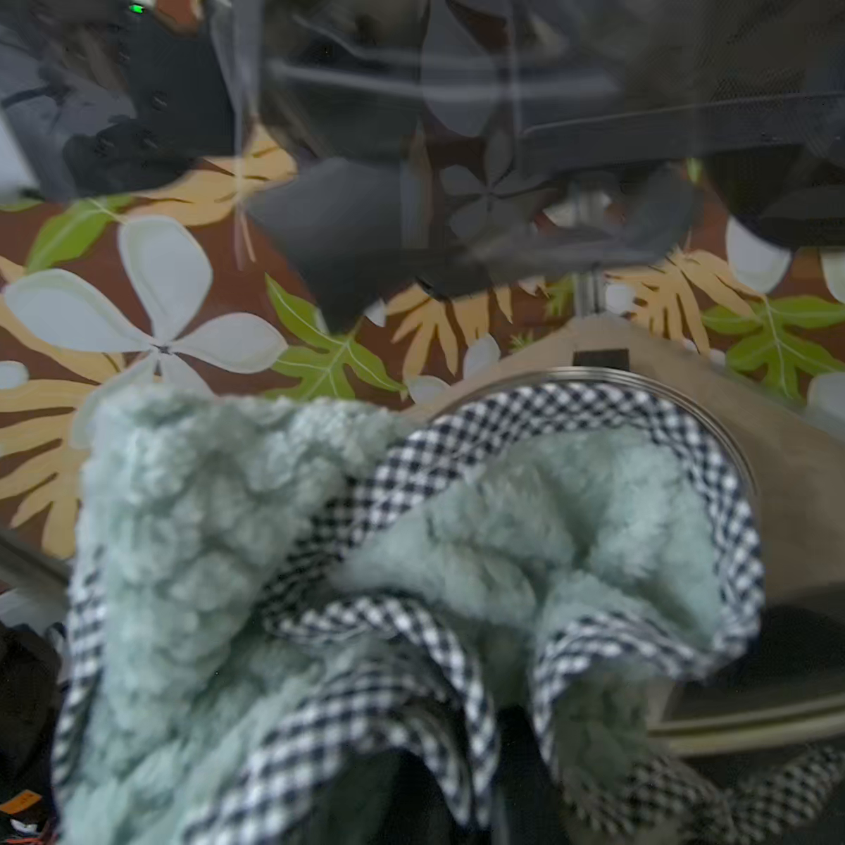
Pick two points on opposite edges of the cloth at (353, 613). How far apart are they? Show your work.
Physical size ~ 9.1 cm
Edge pixels: (70, 615), (758, 612)
Size in pixels = sqrt((758 - 70)**2 + (615 - 612)**2) = 688 px
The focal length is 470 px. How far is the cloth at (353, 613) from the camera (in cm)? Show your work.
Distance from the camera = focal length * physical size / size in pixels = 470 * 9.1 / 688 = 6.2 cm
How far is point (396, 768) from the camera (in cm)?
6.8
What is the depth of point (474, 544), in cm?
7.2
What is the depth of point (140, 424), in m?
0.06
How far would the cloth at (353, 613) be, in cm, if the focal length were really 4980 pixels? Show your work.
Distance from the camera = focal length * physical size / size in pixels = 4980 * 9.1 / 688 = 65.9 cm
